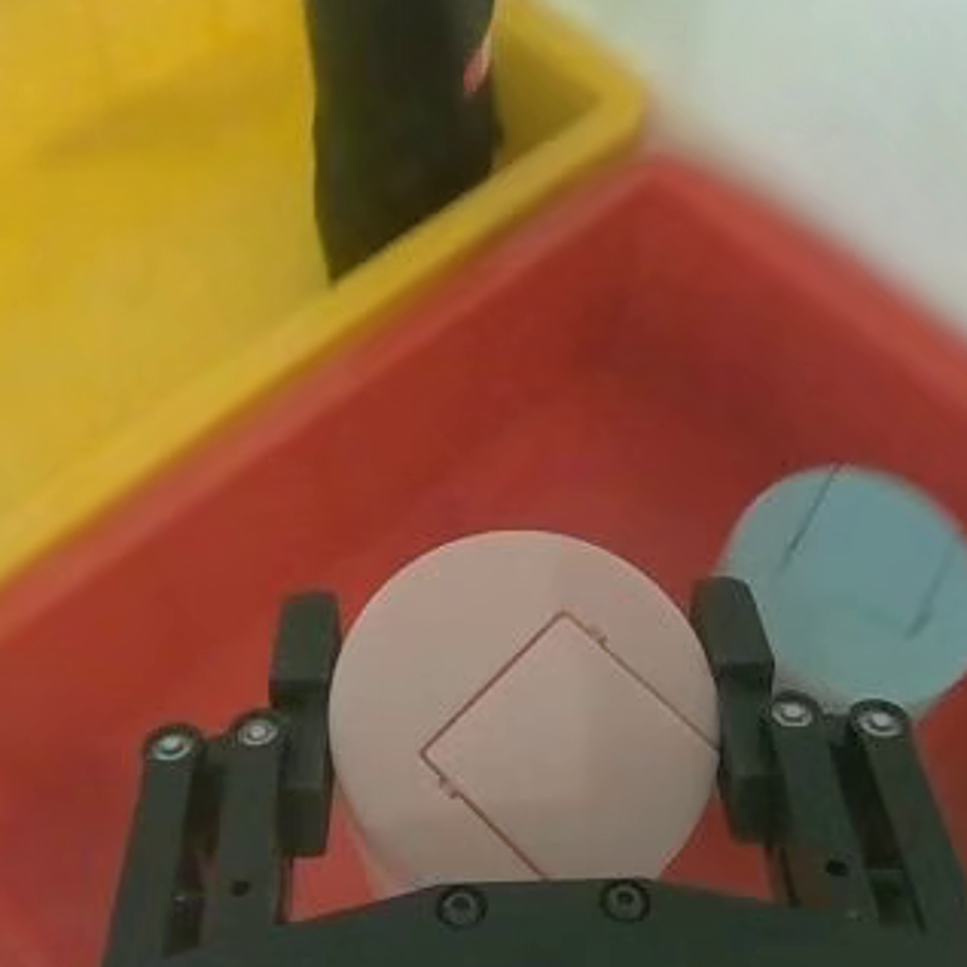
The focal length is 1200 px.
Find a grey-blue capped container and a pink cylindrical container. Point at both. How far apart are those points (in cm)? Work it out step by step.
Grey-blue capped container: pixel (861, 593), depth ≈ 22.4 cm
Pink cylindrical container: pixel (526, 703), depth ≈ 15.3 cm
Offset in the image plane ≈ 6.6 cm
Depth offset = 22.4 - 15.3 = 7.1 cm
Straight-line distance = √(offset in the image plane² + depth offset²) = √(6.6² + 7.1²) = 9.7 cm
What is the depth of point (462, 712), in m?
0.153
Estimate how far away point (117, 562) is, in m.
0.242
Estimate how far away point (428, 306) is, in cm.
28.2
